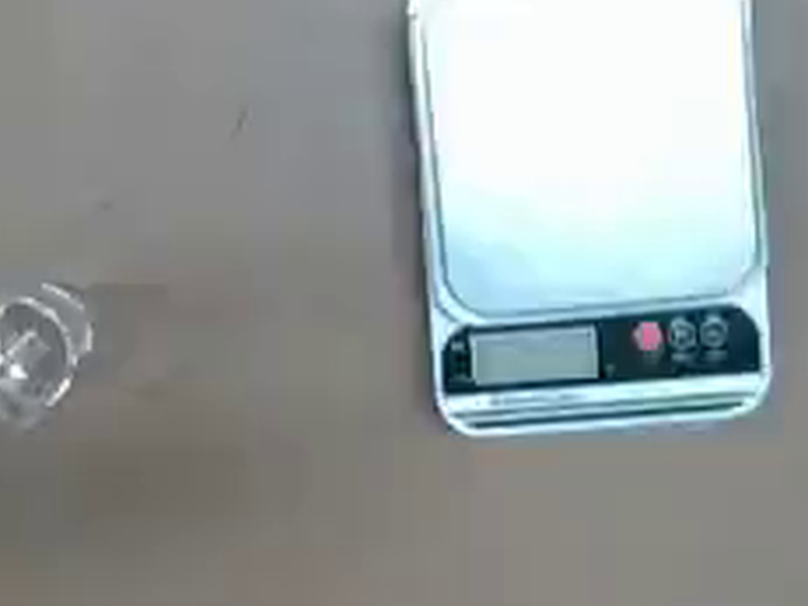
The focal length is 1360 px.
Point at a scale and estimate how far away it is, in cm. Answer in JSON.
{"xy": [596, 257], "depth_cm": 57.5}
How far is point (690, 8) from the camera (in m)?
0.568
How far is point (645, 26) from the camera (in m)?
0.567
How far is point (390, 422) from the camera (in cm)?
60.8
